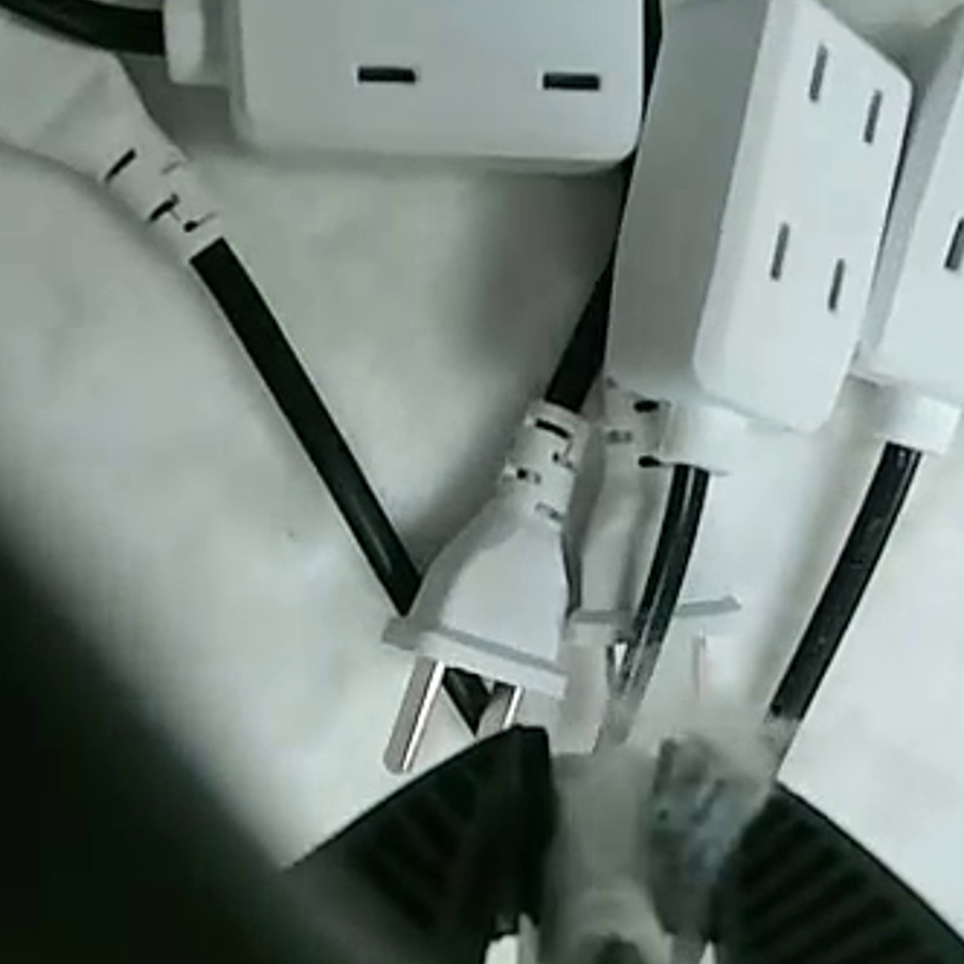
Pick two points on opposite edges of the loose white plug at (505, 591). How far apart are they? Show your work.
Actual span ≈ 1.9 cm
Endpoints: (424, 583), (569, 598)
Apparent span = √((569 − 424)² + (598 − 583)²) = 146 px
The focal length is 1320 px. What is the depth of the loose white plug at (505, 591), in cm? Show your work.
Depth = focal length × actual span ÷ apparent span = 1320 × 1.9 ÷ 146 = 17.2 cm
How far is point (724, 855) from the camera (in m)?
0.118
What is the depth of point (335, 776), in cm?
18.7
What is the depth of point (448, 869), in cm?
11.1
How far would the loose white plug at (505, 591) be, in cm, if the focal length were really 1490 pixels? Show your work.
Depth = focal length × actual span ÷ apparent span = 1490 × 1.9 ÷ 146 = 19.4 cm
